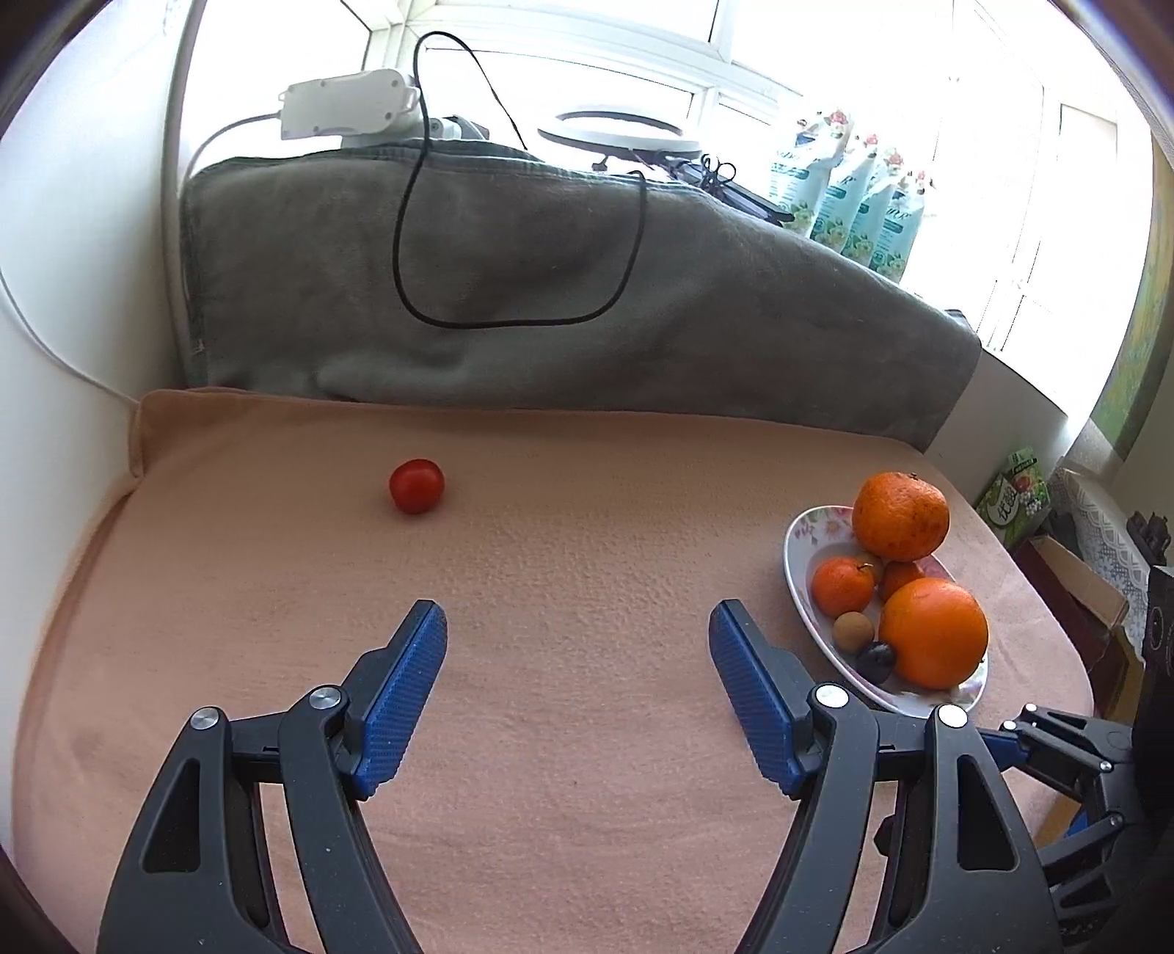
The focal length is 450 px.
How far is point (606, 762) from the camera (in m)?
0.164
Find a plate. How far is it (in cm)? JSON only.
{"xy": [821, 534], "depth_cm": 27.9}
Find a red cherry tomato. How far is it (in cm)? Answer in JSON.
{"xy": [417, 481], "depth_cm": 24.5}
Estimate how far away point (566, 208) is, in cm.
24.9
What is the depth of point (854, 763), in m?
0.053
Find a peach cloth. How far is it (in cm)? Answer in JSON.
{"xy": [580, 796], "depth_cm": 15.0}
